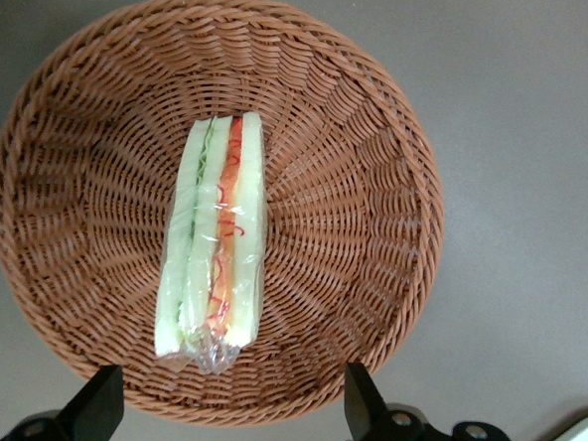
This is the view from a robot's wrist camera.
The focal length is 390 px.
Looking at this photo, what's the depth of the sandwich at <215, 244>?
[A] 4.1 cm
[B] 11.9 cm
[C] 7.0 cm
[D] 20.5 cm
D
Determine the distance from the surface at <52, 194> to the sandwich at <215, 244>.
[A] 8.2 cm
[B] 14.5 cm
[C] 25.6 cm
B
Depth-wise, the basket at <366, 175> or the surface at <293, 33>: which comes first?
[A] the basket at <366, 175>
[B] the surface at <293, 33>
B
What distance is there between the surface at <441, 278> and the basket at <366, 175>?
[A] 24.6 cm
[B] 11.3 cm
B
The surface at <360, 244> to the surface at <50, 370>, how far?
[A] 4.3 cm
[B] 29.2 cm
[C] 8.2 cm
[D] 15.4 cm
B
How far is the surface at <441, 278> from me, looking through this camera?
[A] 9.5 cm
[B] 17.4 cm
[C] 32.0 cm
C
